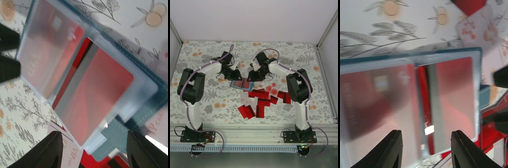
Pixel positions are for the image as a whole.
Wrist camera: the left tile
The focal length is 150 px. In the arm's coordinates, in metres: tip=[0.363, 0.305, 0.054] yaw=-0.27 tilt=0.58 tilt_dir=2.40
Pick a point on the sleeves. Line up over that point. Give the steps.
Sleeves: at (84, 80)
Going straight down, the gripper lands at: (116, 120)
Gap right in the picture ≈ -0.029 m
Gap up in the picture ≈ 0.030 m
Picture right, in the arm's axes = (cos(yaw), sin(yaw)) = (cos(-0.27), sin(-0.27)) = (0.964, -0.267)
Picture up, in the arm's axes = (-sin(yaw), cos(yaw)) = (0.267, 0.964)
Move = gap right × picture right + gap up × picture up = -0.029 × (0.964, -0.267) + 0.030 × (0.267, 0.964) = (-0.020, 0.037) m
Goal = tip + move = (0.363, 0.305) + (-0.020, 0.037) = (0.343, 0.342) m
Length of the move = √((-0.020)² + 0.037²) = 0.042 m
Lined up before the move (within 0.02 m)? 0.042 ≥ 0.02, so no
